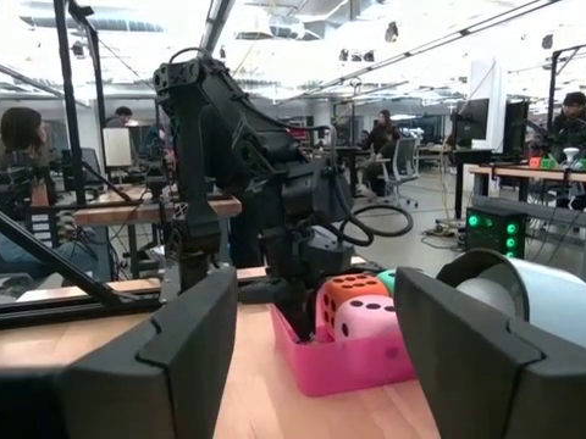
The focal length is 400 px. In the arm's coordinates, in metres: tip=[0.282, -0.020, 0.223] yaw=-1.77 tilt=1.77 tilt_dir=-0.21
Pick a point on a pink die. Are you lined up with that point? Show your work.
Pink die: pixel (365, 318)
Where the gripper would land, going straight down: below the image
Gap right in the image ≈ 0.079 m
Gap up in the image ≈ 0.338 m
Image right, in the arm's axes = (cos(yaw), sin(yaw)) = (cos(-1.77), sin(-1.77)) = (-0.198, -0.980)
Image up, in the arm's axes = (-sin(yaw), cos(yaw)) = (0.980, -0.198)
Move = gap right * image right + gap up * image up = 0.079 * (-0.198, -0.980) + 0.338 * (0.980, -0.198) = (0.316, -0.144) m
New position = tip + move = (0.282, -0.020) + (0.316, -0.144) = (0.598, -0.164) m
Distance to move = sqrt(0.316^2 + (-0.144)^2) = 0.347 m
Lined up (within 0.02 m)? 0.347 >= 0.02, so no
